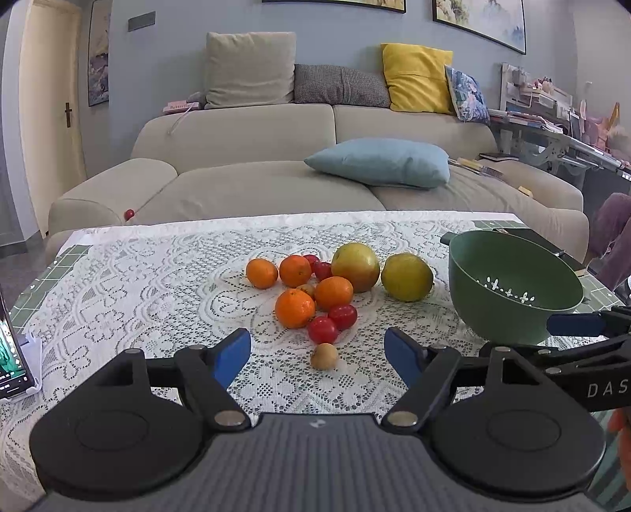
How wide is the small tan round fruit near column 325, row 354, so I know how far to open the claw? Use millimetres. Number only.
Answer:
26
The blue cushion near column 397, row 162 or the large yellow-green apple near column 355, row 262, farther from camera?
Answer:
blue cushion
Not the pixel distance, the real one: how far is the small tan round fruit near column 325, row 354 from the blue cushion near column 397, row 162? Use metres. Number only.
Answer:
0.705
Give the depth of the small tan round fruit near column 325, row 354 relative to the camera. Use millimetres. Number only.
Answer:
274
